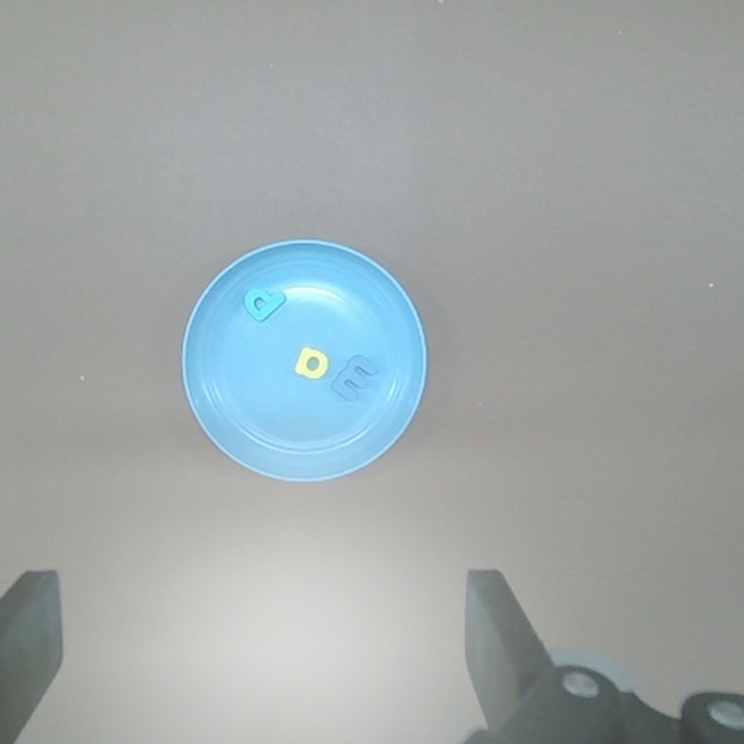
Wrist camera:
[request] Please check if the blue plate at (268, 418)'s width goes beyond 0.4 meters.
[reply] No.
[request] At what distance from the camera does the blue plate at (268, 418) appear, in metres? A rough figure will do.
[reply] It's about 0.58 meters away.
